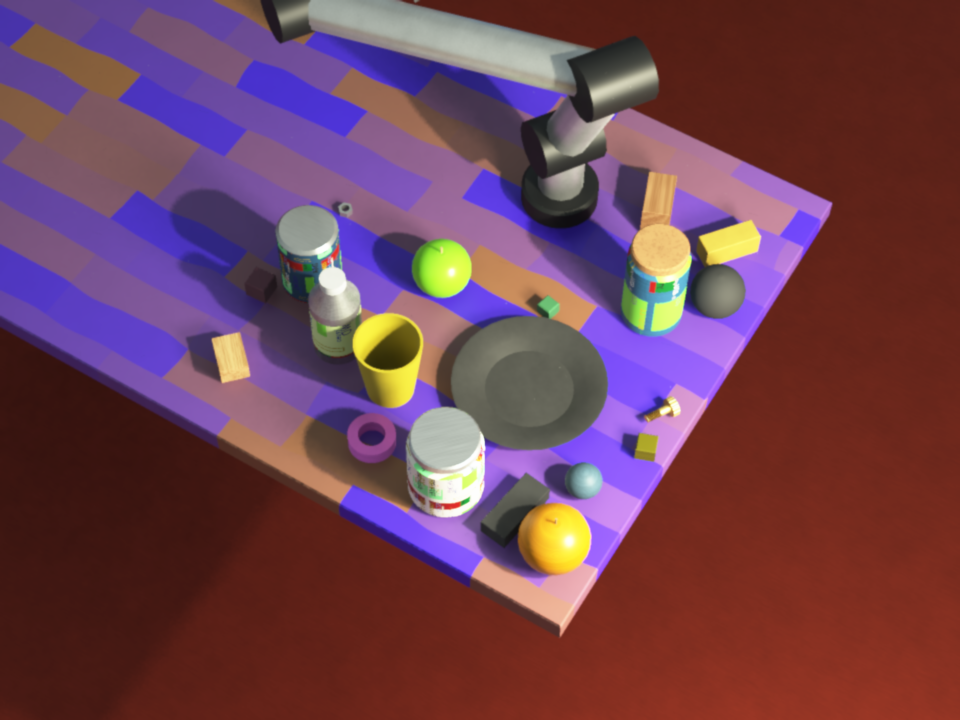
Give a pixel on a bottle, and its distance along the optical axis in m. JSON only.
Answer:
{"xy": [334, 316], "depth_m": 2.308}

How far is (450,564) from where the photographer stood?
225.3 centimetres

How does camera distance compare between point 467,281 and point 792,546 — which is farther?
point 792,546

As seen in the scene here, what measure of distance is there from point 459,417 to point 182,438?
4.228 feet

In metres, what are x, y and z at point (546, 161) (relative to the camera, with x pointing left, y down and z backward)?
(-0.079, -0.236, -2.383)

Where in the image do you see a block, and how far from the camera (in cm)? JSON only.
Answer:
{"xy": [260, 285], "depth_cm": 241.8}

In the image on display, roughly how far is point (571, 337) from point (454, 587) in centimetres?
97.4

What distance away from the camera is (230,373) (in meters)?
2.365

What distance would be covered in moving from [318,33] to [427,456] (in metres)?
0.734

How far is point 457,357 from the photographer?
93.54 inches

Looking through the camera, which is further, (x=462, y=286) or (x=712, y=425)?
(x=712, y=425)

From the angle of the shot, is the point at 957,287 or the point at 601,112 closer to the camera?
the point at 601,112

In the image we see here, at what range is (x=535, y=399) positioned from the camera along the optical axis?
7.755 feet

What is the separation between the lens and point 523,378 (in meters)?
2.379

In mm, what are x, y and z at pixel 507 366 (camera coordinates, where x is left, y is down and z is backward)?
(-33, 8, -2388)

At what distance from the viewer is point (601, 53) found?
217.0 cm

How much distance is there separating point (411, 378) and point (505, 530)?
0.211 meters

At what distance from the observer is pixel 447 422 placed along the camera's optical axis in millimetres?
2220

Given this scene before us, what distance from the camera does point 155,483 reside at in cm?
336.9
